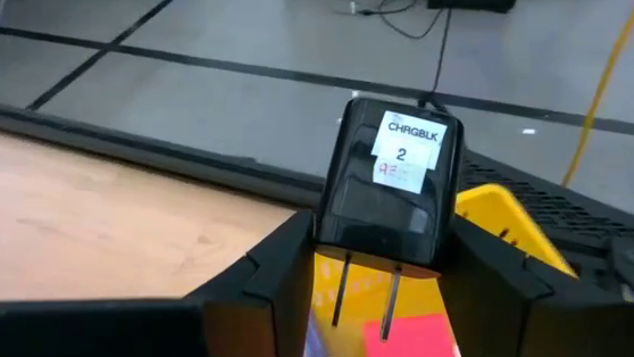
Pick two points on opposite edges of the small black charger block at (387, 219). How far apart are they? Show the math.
True size ≈ 3.0 cm
Opposite edges: (321, 203), (446, 234)
Apparent size = √((446 − 321)² + (234 − 203)²) = 129 px
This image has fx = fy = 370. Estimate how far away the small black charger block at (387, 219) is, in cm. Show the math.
Depth = focal length × true size ÷ apparent size = 370 × 3.0 ÷ 129 = 8.6 cm
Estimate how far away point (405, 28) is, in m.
2.020
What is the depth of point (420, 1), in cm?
220.7
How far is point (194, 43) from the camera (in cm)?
207.4
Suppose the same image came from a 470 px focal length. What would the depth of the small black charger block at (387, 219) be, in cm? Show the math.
Depth = focal length × true size ÷ apparent size = 470 × 3.0 ÷ 129 = 10.9 cm
